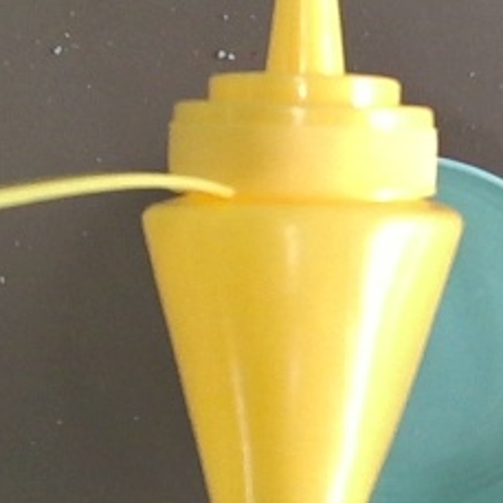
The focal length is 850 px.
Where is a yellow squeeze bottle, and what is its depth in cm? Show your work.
Location: (302, 282)
Opposite edges: (163, 305), (413, 374)
Size in the image = √((413 - 163)² + (374 - 305)²) = 259 px
Physical size ≈ 3.4 cm
Distance from the camera = focal length × physical size / size in the image = 850 × 3.4 / 259 = 11.2 cm
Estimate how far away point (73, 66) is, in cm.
37.5
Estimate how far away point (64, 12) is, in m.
0.366
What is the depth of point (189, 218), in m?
0.105
